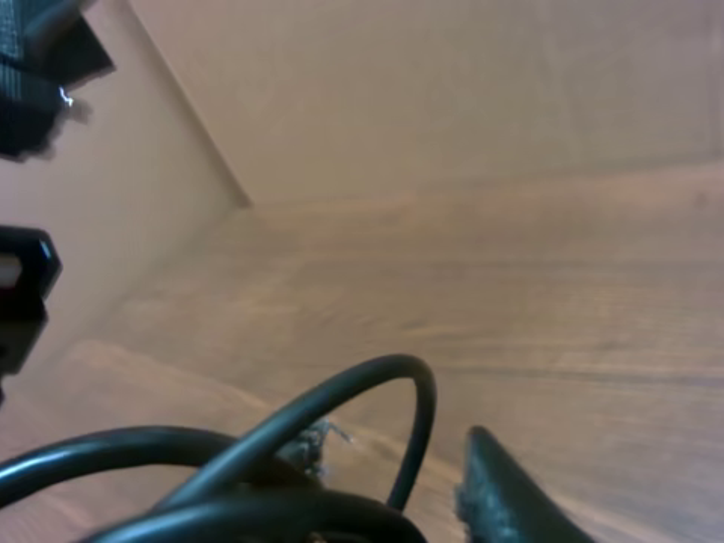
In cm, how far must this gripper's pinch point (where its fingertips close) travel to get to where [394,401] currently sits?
31.4

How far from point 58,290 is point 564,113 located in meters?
0.832

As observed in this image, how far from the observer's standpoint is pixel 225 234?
962 mm

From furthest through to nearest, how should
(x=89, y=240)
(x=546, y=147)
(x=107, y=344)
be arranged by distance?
(x=89, y=240)
(x=107, y=344)
(x=546, y=147)

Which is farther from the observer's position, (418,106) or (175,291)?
(175,291)

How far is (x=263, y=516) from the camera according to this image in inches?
2.49

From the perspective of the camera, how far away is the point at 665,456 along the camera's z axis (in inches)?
10.44

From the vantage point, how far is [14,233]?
0.480ft

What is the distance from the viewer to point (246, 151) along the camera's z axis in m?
0.925

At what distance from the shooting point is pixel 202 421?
0.505 metres

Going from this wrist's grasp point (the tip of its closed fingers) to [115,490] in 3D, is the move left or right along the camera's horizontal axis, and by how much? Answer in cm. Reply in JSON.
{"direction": "left", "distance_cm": 24.0}

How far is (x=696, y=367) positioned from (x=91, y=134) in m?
0.946

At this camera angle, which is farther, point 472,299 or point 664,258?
point 472,299

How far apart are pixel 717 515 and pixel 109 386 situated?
67.2 cm

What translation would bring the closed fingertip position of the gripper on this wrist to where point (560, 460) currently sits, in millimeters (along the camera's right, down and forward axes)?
(116, 82, 198)

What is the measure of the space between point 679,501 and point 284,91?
71.4 cm

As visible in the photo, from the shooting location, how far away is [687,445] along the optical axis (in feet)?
0.865

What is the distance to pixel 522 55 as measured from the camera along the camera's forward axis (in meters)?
0.507

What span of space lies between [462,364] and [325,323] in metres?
0.190

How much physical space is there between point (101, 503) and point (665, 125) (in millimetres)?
656

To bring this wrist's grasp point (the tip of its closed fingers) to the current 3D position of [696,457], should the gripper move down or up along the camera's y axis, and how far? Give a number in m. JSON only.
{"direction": "down", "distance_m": 0.069}

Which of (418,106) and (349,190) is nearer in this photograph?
(418,106)

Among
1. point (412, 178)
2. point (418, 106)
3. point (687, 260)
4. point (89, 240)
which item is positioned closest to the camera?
point (687, 260)

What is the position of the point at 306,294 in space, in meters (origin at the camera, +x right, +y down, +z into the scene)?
(-0.067, 0.029, 0.617)

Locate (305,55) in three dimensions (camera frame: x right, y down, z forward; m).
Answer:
(-0.078, -0.304, 0.690)

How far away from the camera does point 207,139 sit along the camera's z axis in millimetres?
994

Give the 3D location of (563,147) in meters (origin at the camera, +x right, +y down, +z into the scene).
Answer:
(0.231, -0.143, 0.544)
